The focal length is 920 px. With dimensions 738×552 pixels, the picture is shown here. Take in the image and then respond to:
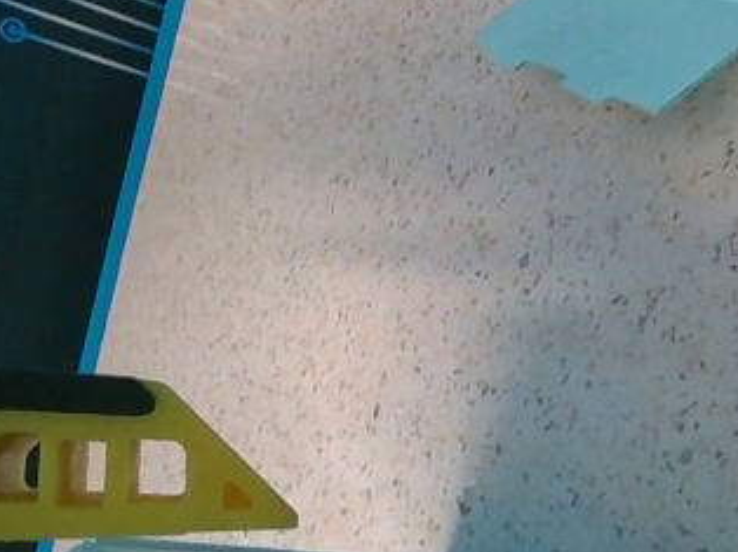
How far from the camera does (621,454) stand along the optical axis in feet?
0.70

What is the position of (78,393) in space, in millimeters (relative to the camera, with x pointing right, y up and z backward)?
(-45, -19, -154)

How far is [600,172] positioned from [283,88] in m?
0.26

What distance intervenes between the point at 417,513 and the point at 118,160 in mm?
544

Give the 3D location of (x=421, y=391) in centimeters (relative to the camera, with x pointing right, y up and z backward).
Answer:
(1.8, -3.7, -29.7)

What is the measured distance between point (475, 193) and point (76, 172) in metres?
0.52

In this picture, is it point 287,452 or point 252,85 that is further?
point 252,85

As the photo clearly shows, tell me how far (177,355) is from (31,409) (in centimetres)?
37.4

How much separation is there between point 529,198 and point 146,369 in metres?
0.35

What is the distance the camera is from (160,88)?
0.75 metres

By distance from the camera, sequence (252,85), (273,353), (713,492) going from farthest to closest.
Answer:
1. (252,85)
2. (273,353)
3. (713,492)

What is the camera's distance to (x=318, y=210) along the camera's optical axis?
1.312ft

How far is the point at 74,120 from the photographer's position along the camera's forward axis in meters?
0.74

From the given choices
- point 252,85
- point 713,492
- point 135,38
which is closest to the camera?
point 713,492

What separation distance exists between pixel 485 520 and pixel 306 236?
18.2 cm

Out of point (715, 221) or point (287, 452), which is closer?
point (715, 221)

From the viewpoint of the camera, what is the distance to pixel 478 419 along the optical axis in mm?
267

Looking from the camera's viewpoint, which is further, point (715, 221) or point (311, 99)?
point (311, 99)

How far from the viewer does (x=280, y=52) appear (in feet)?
1.59

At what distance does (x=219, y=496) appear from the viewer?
6.45 inches

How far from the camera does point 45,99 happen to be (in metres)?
0.73

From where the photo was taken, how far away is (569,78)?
0.23 metres

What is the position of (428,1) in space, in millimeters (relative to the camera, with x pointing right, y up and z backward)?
(24, 104, -353)
